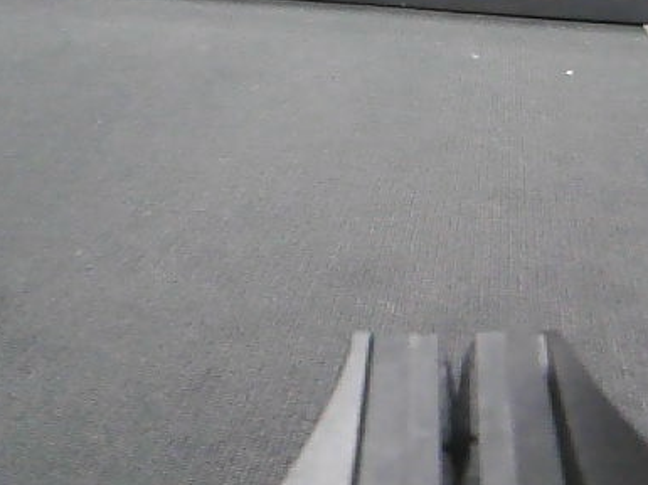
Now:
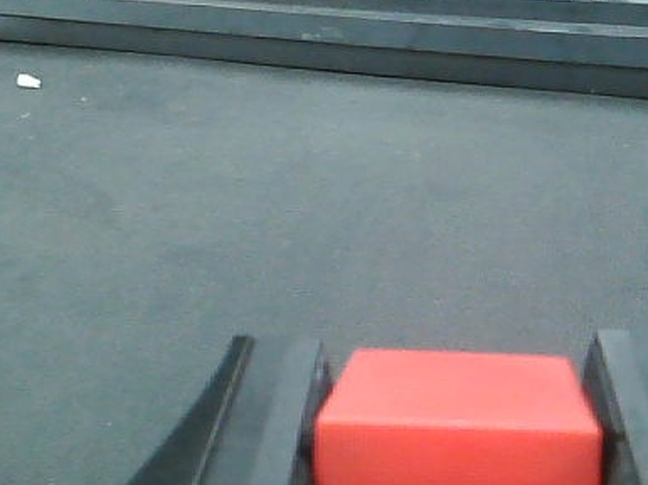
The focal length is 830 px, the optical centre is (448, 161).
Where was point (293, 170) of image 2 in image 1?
[48, 58]
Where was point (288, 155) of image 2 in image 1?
[43, 46]
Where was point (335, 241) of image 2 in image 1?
[96, 113]
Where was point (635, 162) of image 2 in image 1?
[448, 55]
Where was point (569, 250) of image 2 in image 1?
[379, 117]
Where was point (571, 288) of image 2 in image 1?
[381, 146]
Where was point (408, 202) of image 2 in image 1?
[191, 84]
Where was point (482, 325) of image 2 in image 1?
[276, 177]
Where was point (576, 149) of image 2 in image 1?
[385, 45]
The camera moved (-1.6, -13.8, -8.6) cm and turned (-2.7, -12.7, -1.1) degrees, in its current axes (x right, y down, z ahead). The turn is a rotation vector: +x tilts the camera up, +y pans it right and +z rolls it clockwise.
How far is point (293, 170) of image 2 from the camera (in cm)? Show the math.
In image 1: (48, 58)
Lens distortion: small
With the camera's turn undone = (48, 58) rotated by (2.7, 12.7, 1.1) degrees = (256, 22)
Parallax in y = 22 − 170 = -148 px
Pixels from centre = 22 − 161 = -139 px
Depth = (focal length × move down − pixels from centre × move ahead) / parallax = (830 × (-13.8) − (-139) × (-8.6)) / (-148) = (-11454 − 1195.4) / (-148) = -12649.4 / (-148) = 85.5 cm
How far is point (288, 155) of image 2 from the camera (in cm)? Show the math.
In image 1: (43, 46)
Lens distortion: small
With the camera's turn undone = (43, 46) rotated by (2.7, 12.7, 1.1) degrees = (252, 11)
Parallax in y = 11 − 155 = -144 px
Pixels from centre = 11 − 161 = -150 px
Depth = (focal length × move down − pixels from centre × move ahead) / parallax = (830 × (-13.8) − (-150) × (-8.6)) / (-144) = (-11454 − 1290) / (-144) = -12744 / (-144) = 88.5 cm
